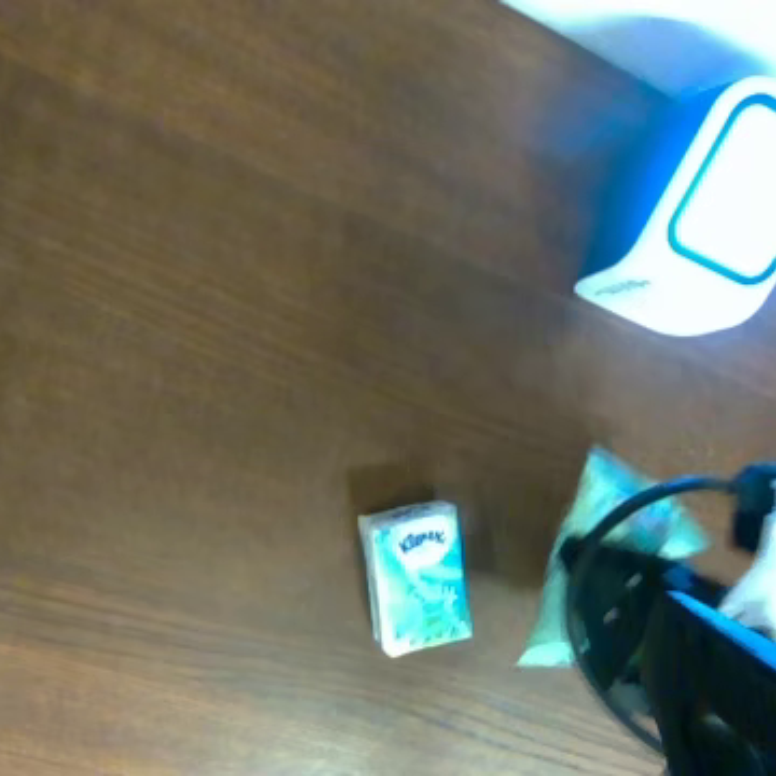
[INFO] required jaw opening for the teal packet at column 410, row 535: 0.05 meters
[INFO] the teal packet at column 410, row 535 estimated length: 0.08 meters
